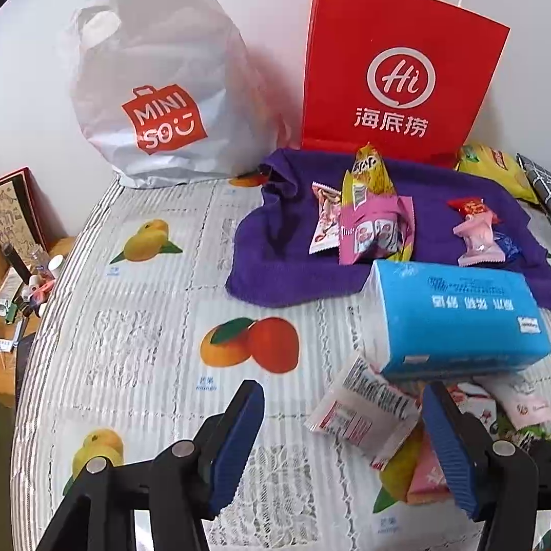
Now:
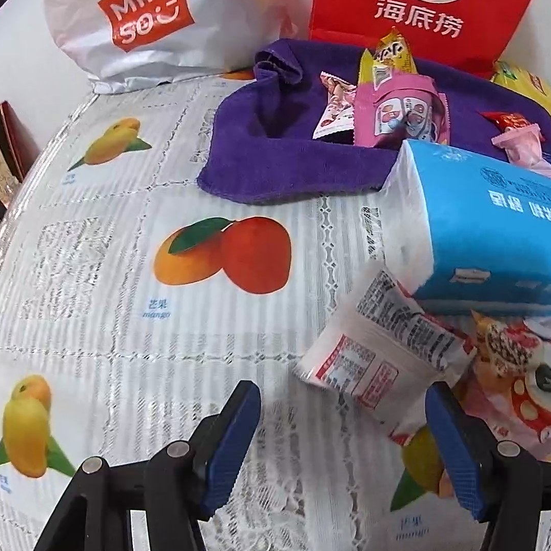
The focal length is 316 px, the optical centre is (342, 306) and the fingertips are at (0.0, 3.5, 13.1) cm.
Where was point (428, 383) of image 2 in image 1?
[394, 429]
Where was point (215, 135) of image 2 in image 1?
[236, 253]
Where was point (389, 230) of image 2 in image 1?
[365, 326]
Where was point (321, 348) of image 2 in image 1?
[322, 409]
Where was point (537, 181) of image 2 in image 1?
[475, 277]
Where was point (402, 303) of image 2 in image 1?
[373, 378]
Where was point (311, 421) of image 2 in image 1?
[317, 456]
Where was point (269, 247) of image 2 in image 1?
[283, 339]
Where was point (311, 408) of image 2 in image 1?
[317, 448]
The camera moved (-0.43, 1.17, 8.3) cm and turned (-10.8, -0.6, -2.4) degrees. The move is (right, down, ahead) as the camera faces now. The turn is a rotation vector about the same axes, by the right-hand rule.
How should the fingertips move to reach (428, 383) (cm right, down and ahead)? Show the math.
In image 1: (394, 429)
Lens distortion: small
Corrected for the turn = (394, 429) rotated by (10.8, 0.6, 2.4) degrees = (391, 367)
Parallax in x = 391 - 428 = -37 px
Pixels from centre = 391 - 342 = 49 px
Depth = (focal length * move right - pixels from centre * move ahead) / parallax = (316 * (-0.43) - 49 * 8.3) / (-37) = (-135.88 - 406.7) / (-37) = -542.58 / (-37) = 14.7 cm
Right of the camera: about 4.2 cm
Down from the camera: about 3.8 cm
Offset = (right, down, depth) - fingertips = (4.2, 3.8, 14.7) - (0.0, 3.5, 13.1) = (4.2, 0.3, 1.6) cm
Would closing now pinch that exact spot? maybe
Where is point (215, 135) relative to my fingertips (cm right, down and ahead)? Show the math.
In image 1: (236, 253)
Lens distortion: too large to triangulate
Depth by eye: about 17.5 cm
Right of the camera: about -8.4 cm
Down from the camera: about -11.4 cm
Offset = (right, down, depth) - fingertips = (-8.4, -11.4, 17.5) - (0.0, 3.5, 13.1) = (-8.4, -14.9, 4.4) cm
Would closing now pinch that exact spot? no
